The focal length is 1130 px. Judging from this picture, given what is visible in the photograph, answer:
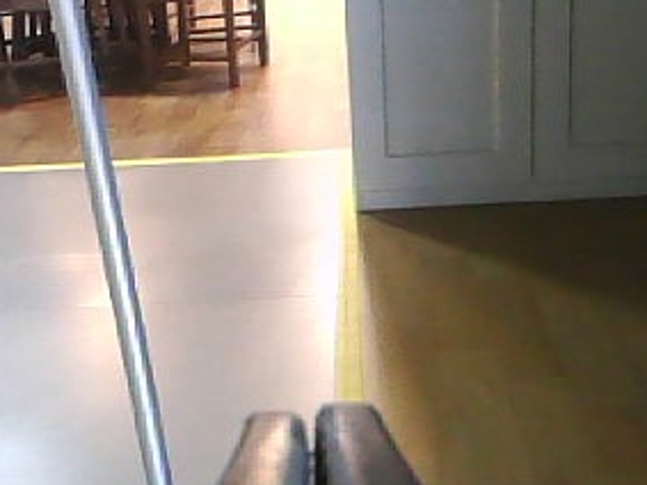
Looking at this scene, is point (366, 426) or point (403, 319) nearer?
point (366, 426)

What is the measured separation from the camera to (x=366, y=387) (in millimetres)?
2130

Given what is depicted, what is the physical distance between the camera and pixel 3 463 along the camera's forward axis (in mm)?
2048

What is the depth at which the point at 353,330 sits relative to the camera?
234.7cm

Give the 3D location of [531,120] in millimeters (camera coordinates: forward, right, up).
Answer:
(2888, 532, 313)

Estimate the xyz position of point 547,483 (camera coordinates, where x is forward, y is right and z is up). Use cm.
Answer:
(179.8, 35.1, -37.8)

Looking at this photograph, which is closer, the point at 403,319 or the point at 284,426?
the point at 284,426

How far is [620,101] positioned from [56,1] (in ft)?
7.14

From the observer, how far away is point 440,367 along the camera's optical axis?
7.138 feet

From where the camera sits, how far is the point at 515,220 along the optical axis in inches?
110.29

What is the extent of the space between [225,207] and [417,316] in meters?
0.92

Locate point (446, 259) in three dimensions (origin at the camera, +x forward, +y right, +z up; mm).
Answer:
(2648, 289, -40)

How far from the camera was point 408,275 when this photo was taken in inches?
101.64

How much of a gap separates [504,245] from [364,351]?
57.9 cm

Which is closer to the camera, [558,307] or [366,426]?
[366,426]

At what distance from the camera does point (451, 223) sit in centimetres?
284.0

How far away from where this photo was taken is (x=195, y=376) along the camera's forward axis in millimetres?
2252

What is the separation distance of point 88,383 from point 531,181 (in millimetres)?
1289

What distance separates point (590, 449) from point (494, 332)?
45.3 centimetres

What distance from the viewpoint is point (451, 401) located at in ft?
6.74

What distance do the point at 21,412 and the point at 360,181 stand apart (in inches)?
44.90
